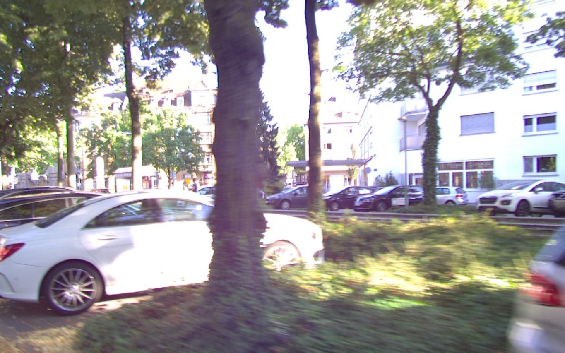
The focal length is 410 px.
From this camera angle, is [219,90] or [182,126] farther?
[182,126]

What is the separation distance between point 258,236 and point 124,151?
6394 cm

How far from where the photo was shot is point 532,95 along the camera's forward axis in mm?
28844

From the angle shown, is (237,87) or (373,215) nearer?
(237,87)

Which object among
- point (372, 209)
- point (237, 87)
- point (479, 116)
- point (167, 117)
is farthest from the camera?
point (167, 117)

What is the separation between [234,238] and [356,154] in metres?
64.7

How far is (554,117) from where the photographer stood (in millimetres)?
31587

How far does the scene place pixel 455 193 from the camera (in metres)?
26.1

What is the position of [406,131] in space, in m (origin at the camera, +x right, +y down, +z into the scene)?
(5.32, -1.86, 18.11)

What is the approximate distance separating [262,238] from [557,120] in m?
33.4

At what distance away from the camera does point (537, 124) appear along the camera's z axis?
28.8 metres

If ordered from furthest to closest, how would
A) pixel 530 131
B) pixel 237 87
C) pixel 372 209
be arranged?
1. pixel 530 131
2. pixel 372 209
3. pixel 237 87

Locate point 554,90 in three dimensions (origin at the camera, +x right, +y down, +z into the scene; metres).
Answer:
(17.83, -5.48, 28.01)

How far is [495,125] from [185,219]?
30.2 meters

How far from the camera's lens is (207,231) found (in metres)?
5.38

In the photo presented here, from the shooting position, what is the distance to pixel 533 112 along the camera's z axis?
2886 centimetres

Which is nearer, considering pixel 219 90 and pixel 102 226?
pixel 219 90

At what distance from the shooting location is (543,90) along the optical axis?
28381mm

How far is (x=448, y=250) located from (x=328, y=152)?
6991 centimetres

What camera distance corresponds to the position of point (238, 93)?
11.3ft

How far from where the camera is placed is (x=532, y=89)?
2895cm

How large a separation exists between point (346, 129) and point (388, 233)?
226 feet

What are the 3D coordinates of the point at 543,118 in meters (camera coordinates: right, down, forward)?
(19.57, -4.21, 31.99)
